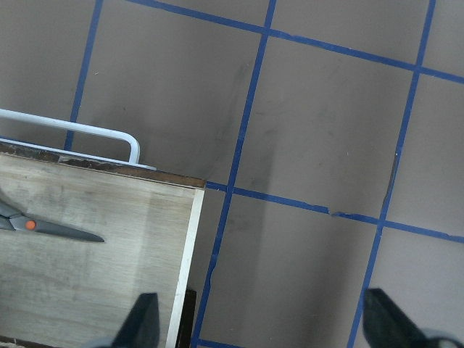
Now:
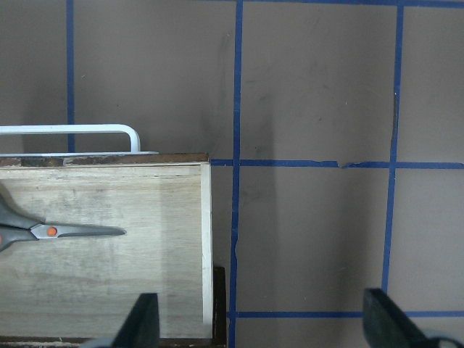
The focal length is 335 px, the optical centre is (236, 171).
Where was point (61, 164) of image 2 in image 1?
[56, 160]
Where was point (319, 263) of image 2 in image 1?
[291, 306]
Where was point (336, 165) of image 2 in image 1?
[327, 212]
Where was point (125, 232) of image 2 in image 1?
[104, 240]
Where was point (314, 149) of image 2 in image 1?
[308, 192]
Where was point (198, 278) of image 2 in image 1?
[169, 301]
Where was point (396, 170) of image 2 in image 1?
[384, 228]
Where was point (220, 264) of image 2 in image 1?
[193, 287]
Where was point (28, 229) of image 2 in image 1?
[7, 217]
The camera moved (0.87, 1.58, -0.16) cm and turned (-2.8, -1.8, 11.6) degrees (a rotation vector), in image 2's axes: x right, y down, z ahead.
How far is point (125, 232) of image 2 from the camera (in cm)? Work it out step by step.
Match in image 1: (104, 240)
Lens distortion: small
With the camera's turn undone = (104, 240) rotated by (2.8, 1.8, -11.6) degrees = (132, 246)
Disparity in y = 246 - 232 = 14 px
Pixels from centre = 246 - 171 = 75 px
Depth = (focal length * move down - pixels from centre * move ahead) / disparity = (335 * 1.58 - 75 * (-0.16)) / 14 = (529.3 - (-12)) / 14 = 541.3 / 14 = 38.7 cm
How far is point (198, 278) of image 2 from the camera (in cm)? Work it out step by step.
Match in image 1: (169, 301)
Lens distortion: small
With the camera's turn undone = (169, 301) rotated by (2.8, 1.8, -11.6) degrees = (206, 292)
Disparity in y = 292 - 278 = 14 px
Pixels from centre = 292 - 171 = 121 px
Depth = (focal length * move down - pixels from centre * move ahead) / disparity = (335 * 1.58 - 121 * (-0.16)) / 14 = (529.3 - (-19.36)) / 14 = 548.66 / 14 = 39.2 cm
